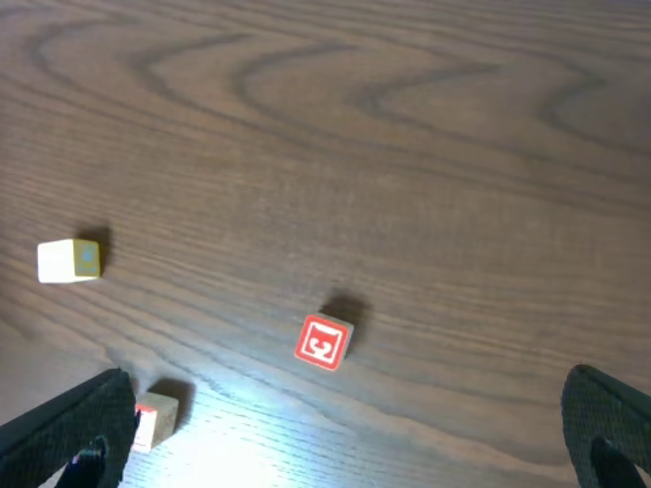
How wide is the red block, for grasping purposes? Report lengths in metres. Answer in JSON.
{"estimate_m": 0.031}
